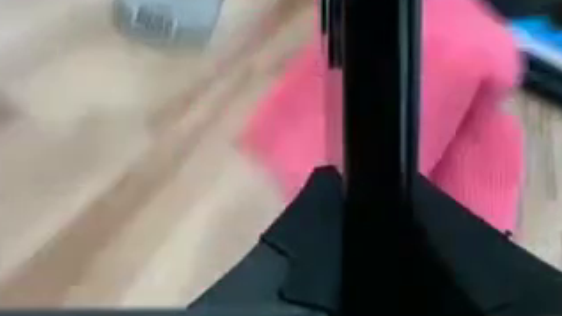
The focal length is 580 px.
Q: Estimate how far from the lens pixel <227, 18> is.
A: 499 mm.
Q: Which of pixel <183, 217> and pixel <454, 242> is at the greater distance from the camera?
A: Pixel <183, 217>.
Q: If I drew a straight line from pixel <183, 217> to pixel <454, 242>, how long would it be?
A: 250 mm.
